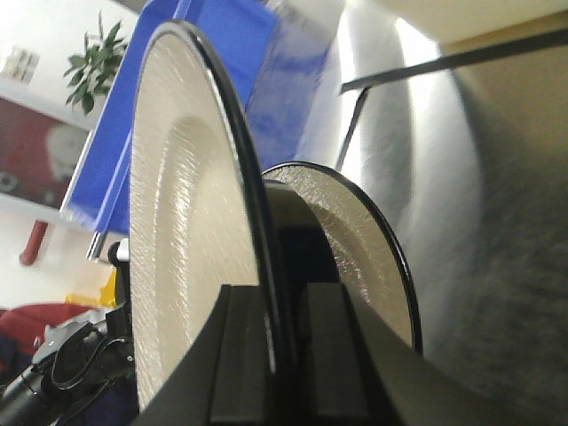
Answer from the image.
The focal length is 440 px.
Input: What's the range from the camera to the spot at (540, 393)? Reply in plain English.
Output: The spot at (540, 393) lies at roughly 11 in from the camera.
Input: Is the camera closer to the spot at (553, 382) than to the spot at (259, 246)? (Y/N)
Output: N.
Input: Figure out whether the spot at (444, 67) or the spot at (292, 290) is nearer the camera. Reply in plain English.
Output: Between the spot at (292, 290) and the spot at (444, 67), the one that comes first in depth is the spot at (292, 290).
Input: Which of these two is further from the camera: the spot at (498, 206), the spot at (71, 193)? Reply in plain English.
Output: Comparing the spot at (498, 206) with the spot at (71, 193), the object at greater depth is the spot at (71, 193).
